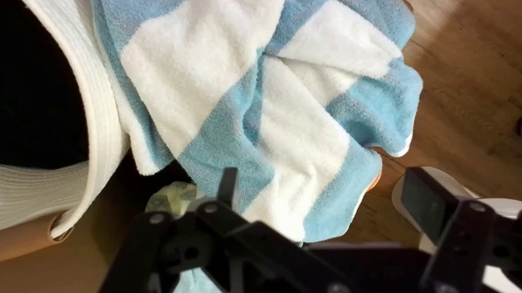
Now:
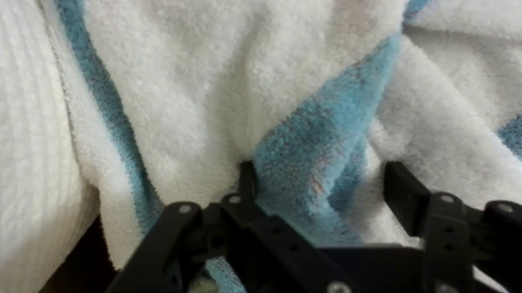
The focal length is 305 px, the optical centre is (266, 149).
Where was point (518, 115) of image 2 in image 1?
[333, 98]
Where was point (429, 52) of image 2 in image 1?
[291, 68]
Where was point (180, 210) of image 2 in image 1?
on the gripper
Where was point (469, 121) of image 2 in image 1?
[305, 104]
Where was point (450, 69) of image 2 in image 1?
[301, 76]
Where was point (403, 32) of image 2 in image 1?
[278, 58]
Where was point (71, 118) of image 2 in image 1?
[118, 105]
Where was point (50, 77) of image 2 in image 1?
[109, 88]
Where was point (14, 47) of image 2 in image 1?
[96, 79]
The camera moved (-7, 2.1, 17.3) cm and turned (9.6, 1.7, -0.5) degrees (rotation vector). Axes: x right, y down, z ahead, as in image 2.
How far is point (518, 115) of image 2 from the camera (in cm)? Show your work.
In image 1: (333, 98)
Lens distortion: small
With the camera's turn undone = (333, 98) rotated by (-9.6, -1.7, 0.5) degrees = (323, 150)
Parallax in x = 323 - 518 = -195 px
Pixels from centre = 323 - 266 = 57 px
Depth = (focal length * move right - pixels from centre * move ahead) / parallax = (305 * (-7) - 57 * 17.3) / (-195) = (-2135 - 986.1) / (-195) = -3121.1 / (-195) = 16.0 cm
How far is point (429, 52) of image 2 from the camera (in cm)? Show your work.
In image 1: (291, 68)
Lens distortion: small
With the camera's turn undone = (291, 68) rotated by (-9.6, -1.7, 0.5) degrees = (282, 121)
Parallax in x = 282 - 429 = -147 px
Pixels from centre = 282 - 266 = 16 px
Depth = (focal length * move right - pixels from centre * move ahead) / parallax = (305 * (-7) - 16 * 17.3) / (-147) = (-2135 - 276.8) / (-147) = -2411.8 / (-147) = 16.4 cm
